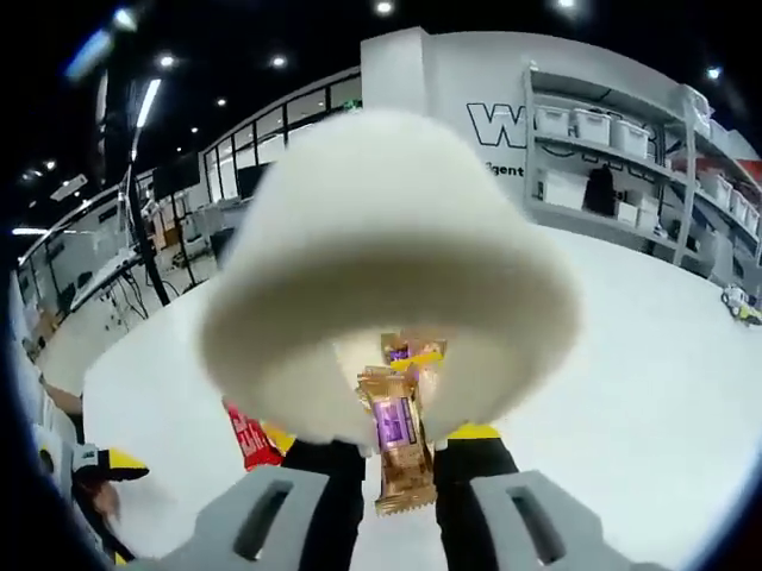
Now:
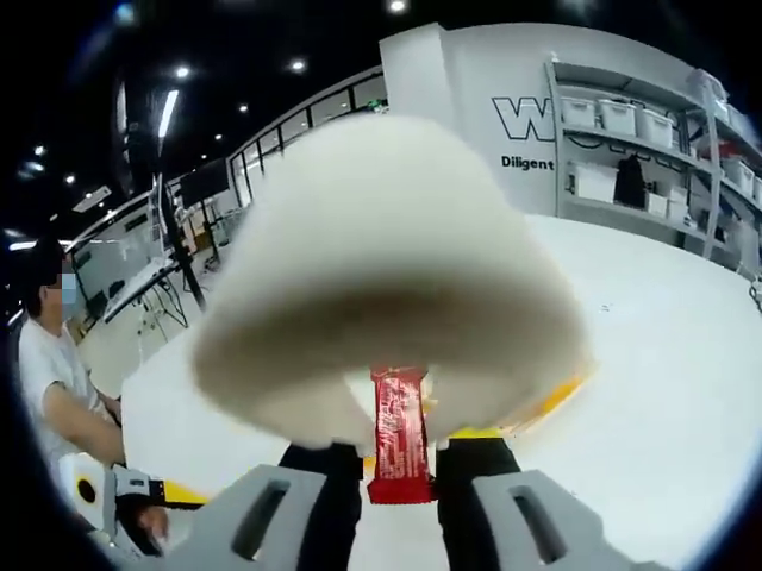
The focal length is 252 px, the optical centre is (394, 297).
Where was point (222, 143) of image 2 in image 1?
[197, 136]
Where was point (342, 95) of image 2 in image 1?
[319, 94]
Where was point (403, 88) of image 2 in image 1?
[379, 90]
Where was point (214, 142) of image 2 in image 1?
[190, 135]
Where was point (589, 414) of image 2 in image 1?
[532, 416]
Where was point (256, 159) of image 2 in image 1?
[229, 155]
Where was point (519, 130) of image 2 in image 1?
[491, 136]
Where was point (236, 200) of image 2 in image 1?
[207, 195]
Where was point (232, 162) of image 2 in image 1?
[206, 156]
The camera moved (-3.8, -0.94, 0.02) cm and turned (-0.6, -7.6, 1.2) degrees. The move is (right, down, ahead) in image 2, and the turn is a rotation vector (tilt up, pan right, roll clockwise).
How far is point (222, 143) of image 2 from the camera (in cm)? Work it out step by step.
Match in image 1: (197, 136)
Lens distortion: too large to triangulate
Estimated depth ≈ 362.4 cm
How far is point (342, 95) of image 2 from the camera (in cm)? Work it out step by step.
Match in image 1: (319, 94)
Lens distortion: too large to triangulate
Estimated depth ≈ 274.5 cm
